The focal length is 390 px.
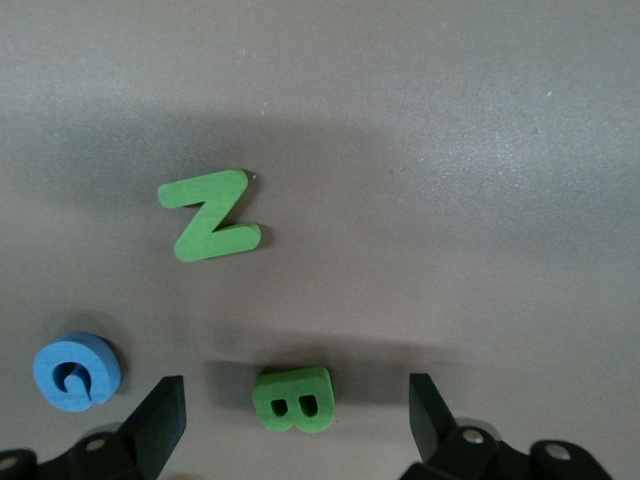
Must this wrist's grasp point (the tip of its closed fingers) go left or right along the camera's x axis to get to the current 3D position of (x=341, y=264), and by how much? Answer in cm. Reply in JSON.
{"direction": "right", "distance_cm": 1.8}

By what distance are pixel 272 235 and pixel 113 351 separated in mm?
84

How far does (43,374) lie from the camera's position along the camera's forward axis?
0.155 meters

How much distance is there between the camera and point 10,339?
16.1 cm

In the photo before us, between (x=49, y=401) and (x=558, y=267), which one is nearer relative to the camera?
(x=558, y=267)

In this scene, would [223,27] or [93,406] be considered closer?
[223,27]

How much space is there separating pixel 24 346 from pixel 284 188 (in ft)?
0.425

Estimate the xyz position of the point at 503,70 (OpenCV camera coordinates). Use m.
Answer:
(0.062, -0.058, 0.130)

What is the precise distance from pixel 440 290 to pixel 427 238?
21 millimetres

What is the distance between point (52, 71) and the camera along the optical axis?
13.7 cm

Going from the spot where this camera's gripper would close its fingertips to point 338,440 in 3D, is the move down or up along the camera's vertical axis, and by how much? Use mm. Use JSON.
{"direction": "down", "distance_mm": 24}

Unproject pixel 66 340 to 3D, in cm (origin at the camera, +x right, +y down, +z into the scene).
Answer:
(-10.1, 3.9, 15.2)

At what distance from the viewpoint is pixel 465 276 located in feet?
0.477

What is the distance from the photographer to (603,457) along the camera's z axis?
0.518ft

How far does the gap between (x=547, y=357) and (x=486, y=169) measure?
3.08 inches

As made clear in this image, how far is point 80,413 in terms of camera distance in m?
0.167

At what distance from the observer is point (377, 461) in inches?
6.45

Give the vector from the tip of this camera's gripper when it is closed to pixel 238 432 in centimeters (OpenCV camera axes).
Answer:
(-2.5, 2.2, 0.1)

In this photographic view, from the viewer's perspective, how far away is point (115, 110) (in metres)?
0.139

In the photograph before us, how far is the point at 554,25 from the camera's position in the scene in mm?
127

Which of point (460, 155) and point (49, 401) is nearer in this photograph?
point (460, 155)

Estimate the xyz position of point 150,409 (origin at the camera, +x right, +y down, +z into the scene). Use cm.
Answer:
(-5.5, 5.4, 12.3)

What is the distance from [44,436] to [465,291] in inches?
7.52

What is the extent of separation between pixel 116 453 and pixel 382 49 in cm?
14.5

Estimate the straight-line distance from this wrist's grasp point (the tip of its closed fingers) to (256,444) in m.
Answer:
0.033
